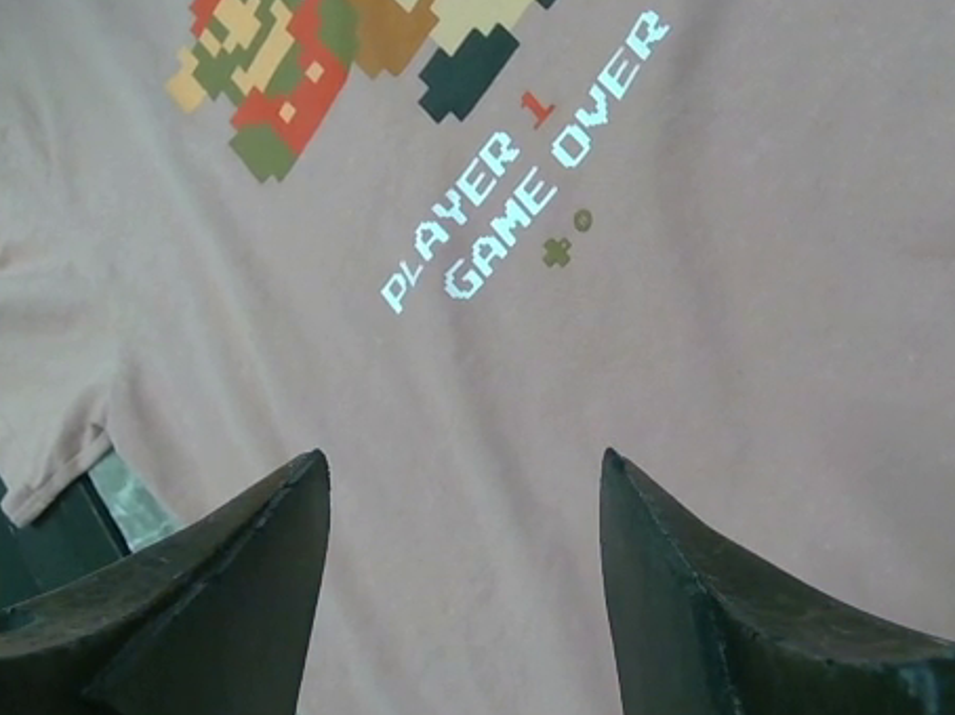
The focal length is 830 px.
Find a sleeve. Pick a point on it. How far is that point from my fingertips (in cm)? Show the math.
Where the fingertips would meet: pixel (460, 475), depth ≈ 14.9 cm
Sleeve: pixel (13, 333), depth ≈ 44.8 cm
Forward = object depth − fingertip depth = 44.8 − 14.9 = 29.9 cm
Right of the fingertips ≈ -25.5 cm
Down from the fingertips ≈ -4.0 cm
Total distance = √(forward² + right² + down²) = √(29.9² + (-25.5)² + (-4.0)²) = 39.5 cm
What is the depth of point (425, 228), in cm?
31.0
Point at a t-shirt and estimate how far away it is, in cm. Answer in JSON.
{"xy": [461, 181], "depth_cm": 30.1}
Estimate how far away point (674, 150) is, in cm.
26.0
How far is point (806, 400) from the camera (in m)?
0.24
